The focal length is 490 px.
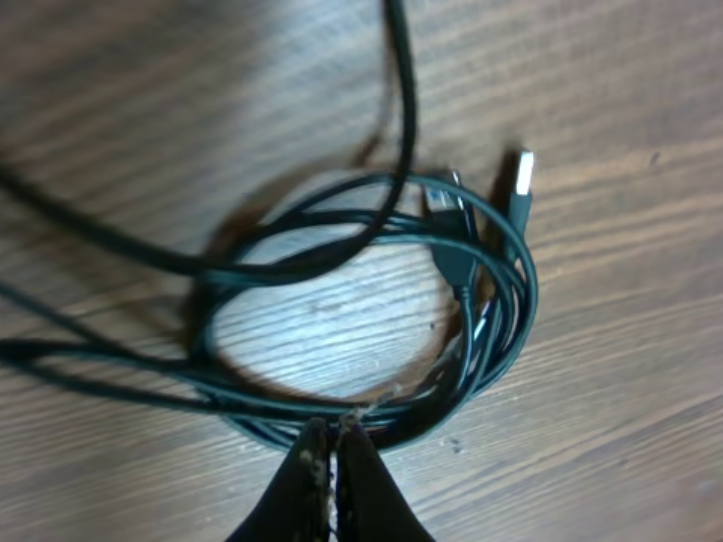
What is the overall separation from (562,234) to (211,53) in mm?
143

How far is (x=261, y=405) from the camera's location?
201 mm

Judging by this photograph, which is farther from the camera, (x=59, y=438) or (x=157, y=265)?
(x=59, y=438)

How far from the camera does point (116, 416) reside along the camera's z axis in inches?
7.50

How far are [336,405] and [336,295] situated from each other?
0.188 ft

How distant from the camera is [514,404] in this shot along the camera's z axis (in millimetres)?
242

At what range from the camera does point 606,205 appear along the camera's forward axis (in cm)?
19.3

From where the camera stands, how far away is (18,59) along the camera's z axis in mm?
124

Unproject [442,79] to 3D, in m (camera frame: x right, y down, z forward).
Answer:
(0.025, -0.060, 0.153)

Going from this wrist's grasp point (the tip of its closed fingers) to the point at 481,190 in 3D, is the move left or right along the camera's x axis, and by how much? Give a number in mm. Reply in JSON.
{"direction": "right", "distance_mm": 48}

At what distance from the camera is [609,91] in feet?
0.554

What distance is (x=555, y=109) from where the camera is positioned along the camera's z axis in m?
0.167

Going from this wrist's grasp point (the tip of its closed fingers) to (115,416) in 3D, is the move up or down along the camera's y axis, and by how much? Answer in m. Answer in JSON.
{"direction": "down", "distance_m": 0.024}

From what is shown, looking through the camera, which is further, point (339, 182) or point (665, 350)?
point (665, 350)

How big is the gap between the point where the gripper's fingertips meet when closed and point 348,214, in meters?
0.087

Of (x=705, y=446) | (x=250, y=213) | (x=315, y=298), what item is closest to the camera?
(x=250, y=213)

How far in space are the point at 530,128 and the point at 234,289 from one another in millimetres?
117

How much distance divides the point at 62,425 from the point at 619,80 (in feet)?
0.792

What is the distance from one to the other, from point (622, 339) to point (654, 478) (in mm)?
136

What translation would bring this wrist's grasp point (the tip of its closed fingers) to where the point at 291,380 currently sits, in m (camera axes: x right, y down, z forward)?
(-0.024, 0.011, 0.106)

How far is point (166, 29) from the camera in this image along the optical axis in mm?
129

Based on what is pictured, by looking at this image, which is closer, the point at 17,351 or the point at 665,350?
the point at 17,351

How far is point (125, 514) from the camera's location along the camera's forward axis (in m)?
0.220

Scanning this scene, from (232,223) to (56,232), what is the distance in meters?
0.055

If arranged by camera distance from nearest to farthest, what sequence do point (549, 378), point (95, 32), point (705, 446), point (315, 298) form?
point (95, 32)
point (315, 298)
point (549, 378)
point (705, 446)

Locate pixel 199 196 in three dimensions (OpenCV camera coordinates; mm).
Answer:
(-52, -24, 154)

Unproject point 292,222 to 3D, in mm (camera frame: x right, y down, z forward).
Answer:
(-23, -16, 162)
